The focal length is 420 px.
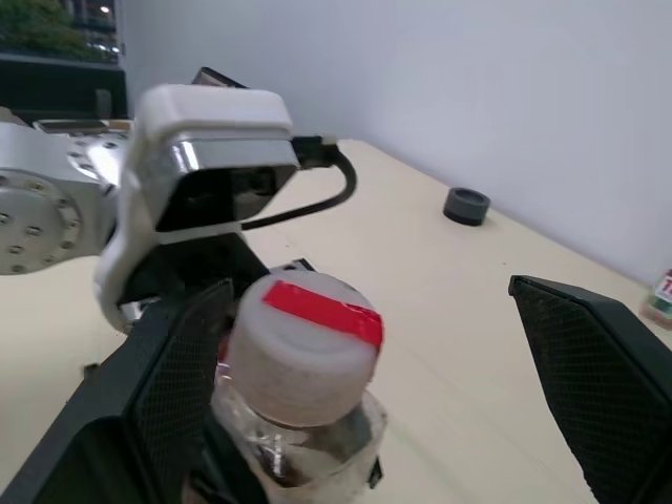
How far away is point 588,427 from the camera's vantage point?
0.240 ft

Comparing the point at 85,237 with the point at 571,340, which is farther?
the point at 85,237

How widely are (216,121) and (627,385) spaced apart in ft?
0.37

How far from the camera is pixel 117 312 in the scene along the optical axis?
0.18m

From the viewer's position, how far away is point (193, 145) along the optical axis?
11.3cm

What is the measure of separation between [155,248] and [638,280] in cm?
60.5

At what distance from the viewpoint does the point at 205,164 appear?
0.11 meters

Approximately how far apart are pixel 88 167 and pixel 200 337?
15.3 cm

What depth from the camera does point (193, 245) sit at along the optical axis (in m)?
0.16

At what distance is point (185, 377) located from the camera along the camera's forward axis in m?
0.07

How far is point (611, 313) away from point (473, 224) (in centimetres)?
54.5

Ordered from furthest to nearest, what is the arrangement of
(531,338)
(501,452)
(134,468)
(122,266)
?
(501,452) → (122,266) → (531,338) → (134,468)

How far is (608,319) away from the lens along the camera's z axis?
2.84 inches

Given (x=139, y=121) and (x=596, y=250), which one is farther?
(x=596, y=250)

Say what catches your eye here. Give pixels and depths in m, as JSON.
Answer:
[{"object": "white cap", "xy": [305, 352], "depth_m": 0.105}]

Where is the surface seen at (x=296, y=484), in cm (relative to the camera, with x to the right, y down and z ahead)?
(-1.0, 7.0, 12.4)

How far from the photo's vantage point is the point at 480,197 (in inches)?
24.30

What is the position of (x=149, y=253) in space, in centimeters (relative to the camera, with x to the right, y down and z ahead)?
(-7.0, 0.0, 16.0)
